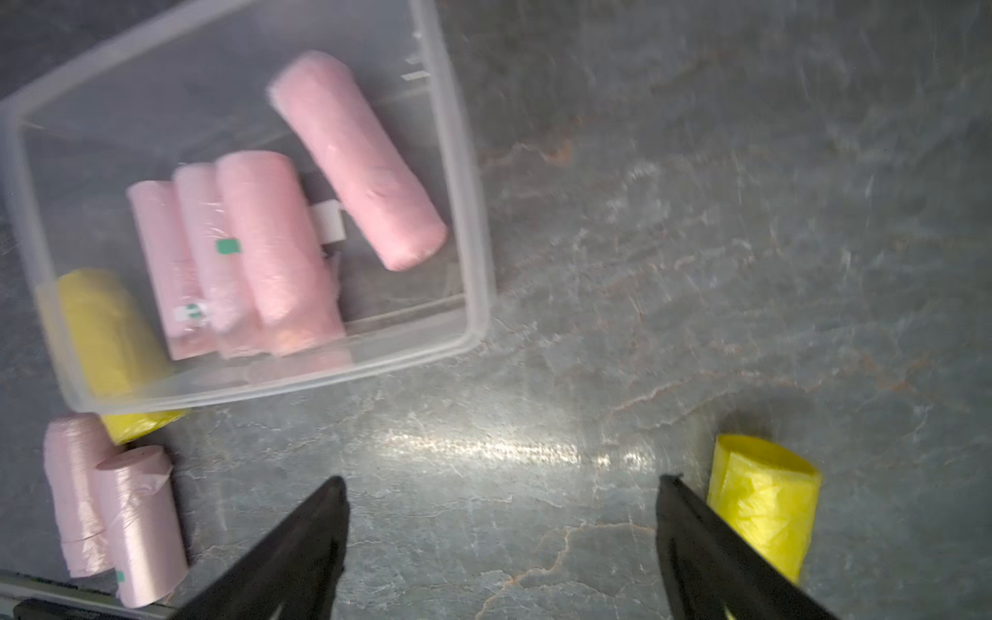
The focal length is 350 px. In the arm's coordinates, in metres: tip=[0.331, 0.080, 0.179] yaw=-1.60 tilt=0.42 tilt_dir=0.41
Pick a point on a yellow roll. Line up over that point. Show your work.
Yellow roll: at (762, 496)
Where the gripper would land: (541, 354)
Offset right in the image ≈ 0.129 m
Offset up in the image ≈ -0.059 m
Image right, in the arm's axes = (cos(yaw), sin(yaw)) = (cos(-1.60), sin(-1.60)) = (-0.029, -1.000)
Image up, in the arm's axes = (-sin(yaw), cos(yaw)) = (1.000, -0.029)
Move = offset right * image right + offset up * image up = 0.129 * (-0.029, -1.000) + (-0.059) * (1.000, -0.029) = (-0.063, -0.127) m
Goal = tip + move = (0.331, 0.080) + (-0.063, -0.127) = (0.268, -0.047) m
Distance to move = sqrt((-0.063)^2 + (-0.127)^2) = 0.142 m
Lined up before moving (within 0.02 m)? 0.142 >= 0.02, so no
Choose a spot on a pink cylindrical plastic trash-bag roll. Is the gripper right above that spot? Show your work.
Pink cylindrical plastic trash-bag roll: at (132, 485)
Where the gripper would land: (541, 354)
Offset right in the image ≈ -0.361 m
Offset up in the image ≈ -0.125 m
Image right, in the arm's axes = (cos(yaw), sin(yaw)) = (cos(-1.60), sin(-1.60)) = (-0.029, -1.000)
Image up, in the arm's axes = (-sin(yaw), cos(yaw)) = (1.000, -0.029)
Move = offset right * image right + offset up * image up = -0.361 * (-0.029, -1.000) + (-0.125) * (1.000, -0.029) = (-0.115, 0.365) m
Goal = tip + move = (0.331, 0.080) + (-0.115, 0.365) = (0.216, 0.445) m
Distance to move = sqrt((-0.115)^2 + 0.365^2) = 0.383 m
Lined up (within 0.02 m)? 0.383 >= 0.02, so no
